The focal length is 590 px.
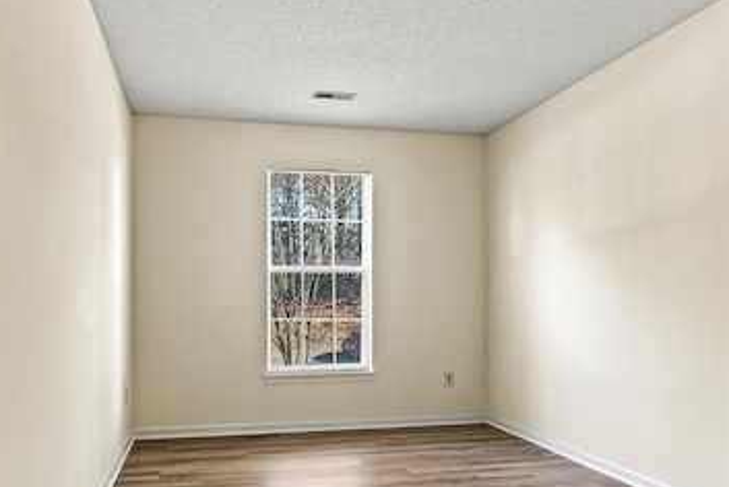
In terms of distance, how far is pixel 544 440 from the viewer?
13.6ft

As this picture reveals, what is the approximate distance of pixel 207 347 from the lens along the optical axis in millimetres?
4497

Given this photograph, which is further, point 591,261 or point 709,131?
point 591,261

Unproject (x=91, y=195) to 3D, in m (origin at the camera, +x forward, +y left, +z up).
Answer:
(2.77, 1.30, 0.22)

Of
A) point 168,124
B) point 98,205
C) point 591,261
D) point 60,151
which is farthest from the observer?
point 168,124

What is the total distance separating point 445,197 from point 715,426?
279 centimetres

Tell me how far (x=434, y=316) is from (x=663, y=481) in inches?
88.1

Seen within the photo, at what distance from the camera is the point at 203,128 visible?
464cm

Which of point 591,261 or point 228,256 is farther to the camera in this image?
point 228,256

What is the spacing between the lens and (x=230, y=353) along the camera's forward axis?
4537 millimetres

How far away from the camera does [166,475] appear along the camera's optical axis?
3.37 meters

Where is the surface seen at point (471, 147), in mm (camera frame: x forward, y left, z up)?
(5209, -914, 803)

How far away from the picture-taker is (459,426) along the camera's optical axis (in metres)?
4.79

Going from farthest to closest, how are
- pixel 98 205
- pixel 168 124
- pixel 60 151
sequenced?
pixel 168 124, pixel 98 205, pixel 60 151

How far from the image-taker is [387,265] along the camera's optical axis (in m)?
4.92

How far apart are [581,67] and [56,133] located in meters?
3.02

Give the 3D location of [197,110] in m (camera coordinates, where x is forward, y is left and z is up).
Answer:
(4.42, 1.25, 0.97)

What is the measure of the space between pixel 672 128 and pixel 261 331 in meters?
3.11

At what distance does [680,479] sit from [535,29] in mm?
2473

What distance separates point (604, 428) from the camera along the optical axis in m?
3.56

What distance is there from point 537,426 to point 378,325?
1462 millimetres

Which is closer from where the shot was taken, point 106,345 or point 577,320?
point 106,345

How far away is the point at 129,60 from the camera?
352 cm
